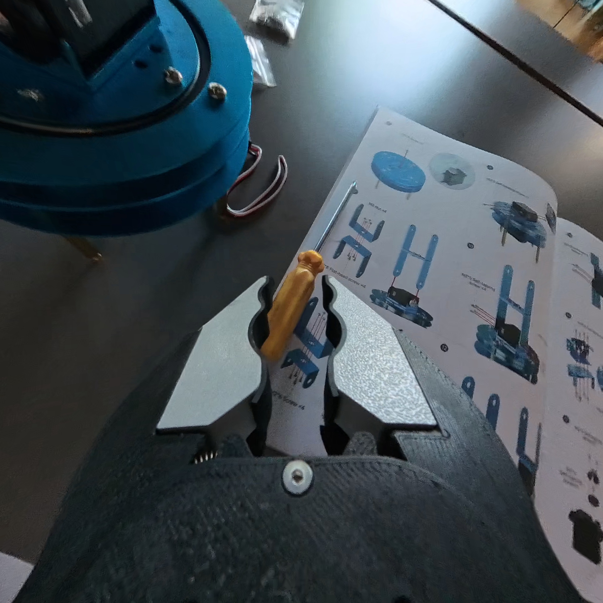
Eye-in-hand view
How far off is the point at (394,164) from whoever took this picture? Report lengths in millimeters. 211 millimeters
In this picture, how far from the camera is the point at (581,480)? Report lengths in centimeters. 17.0 centimeters
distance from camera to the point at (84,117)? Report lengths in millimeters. 75 millimeters
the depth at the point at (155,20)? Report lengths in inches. 3.5 inches
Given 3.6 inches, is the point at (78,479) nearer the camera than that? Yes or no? yes
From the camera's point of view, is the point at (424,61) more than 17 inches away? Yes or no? no
